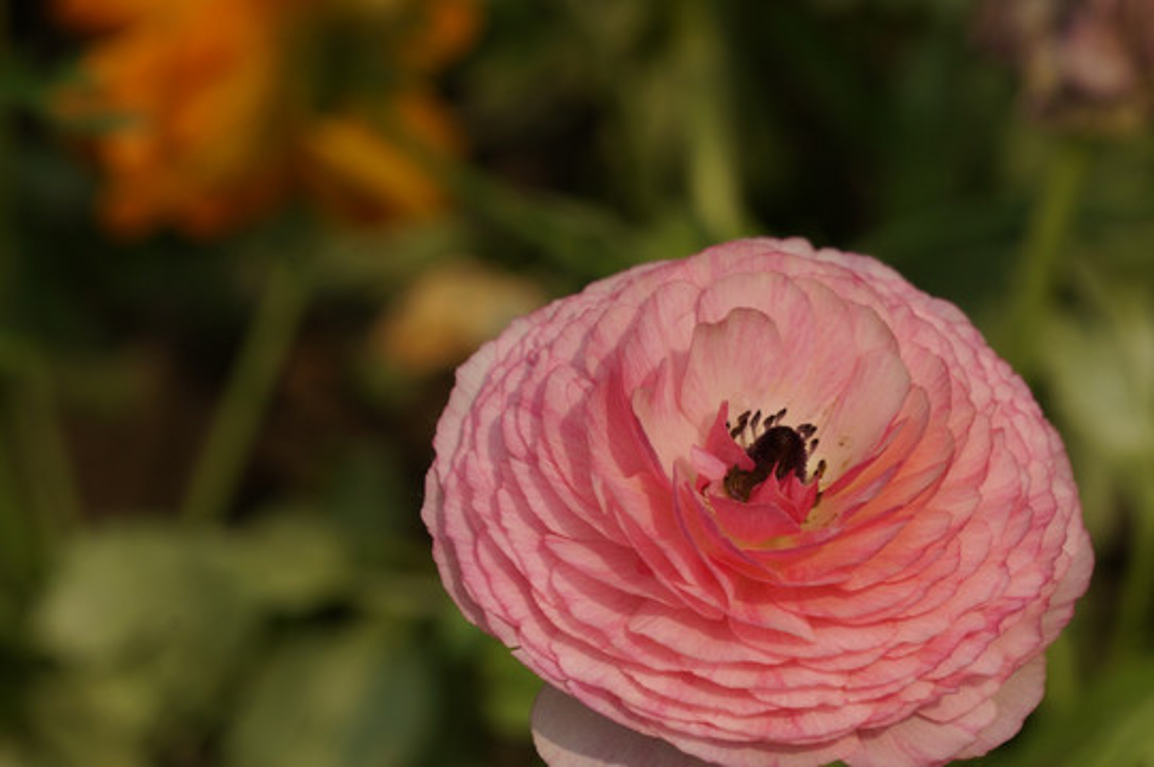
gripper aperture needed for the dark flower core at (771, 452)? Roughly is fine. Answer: 1 cm
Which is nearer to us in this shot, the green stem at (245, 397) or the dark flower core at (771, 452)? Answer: The dark flower core
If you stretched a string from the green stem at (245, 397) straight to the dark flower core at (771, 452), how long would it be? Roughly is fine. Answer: 24 cm
